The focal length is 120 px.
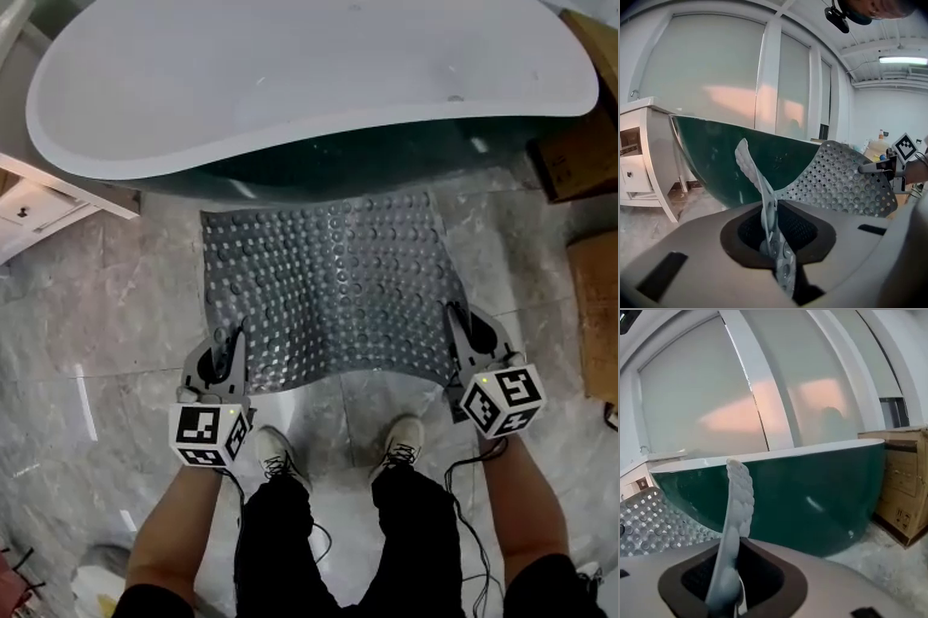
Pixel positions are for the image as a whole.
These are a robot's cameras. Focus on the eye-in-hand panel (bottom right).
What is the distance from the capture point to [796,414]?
1.171 meters

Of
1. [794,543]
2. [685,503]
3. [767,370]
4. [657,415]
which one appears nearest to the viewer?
[685,503]

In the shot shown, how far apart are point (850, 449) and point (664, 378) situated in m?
2.092

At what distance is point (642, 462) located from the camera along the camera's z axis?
54.1cm

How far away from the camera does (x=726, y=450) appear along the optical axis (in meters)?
1.190

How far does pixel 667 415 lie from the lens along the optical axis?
1101mm

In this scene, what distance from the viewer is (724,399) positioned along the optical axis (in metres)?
1.121

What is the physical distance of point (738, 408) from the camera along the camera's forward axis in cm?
114.2

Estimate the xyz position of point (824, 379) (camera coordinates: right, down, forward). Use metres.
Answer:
(0.546, -0.843, 1.126)

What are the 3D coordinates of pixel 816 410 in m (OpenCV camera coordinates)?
(0.420, -0.520, 1.168)

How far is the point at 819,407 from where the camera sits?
1165 millimetres

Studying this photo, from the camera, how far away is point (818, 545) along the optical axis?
47.3cm

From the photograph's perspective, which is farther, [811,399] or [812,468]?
[811,399]

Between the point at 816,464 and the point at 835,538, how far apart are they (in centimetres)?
37.9

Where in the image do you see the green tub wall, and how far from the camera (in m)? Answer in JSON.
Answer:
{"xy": [804, 500], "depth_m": 0.391}

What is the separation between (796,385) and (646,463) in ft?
4.828

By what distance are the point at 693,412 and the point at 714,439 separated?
422 millimetres

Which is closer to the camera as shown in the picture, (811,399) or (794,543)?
(794,543)
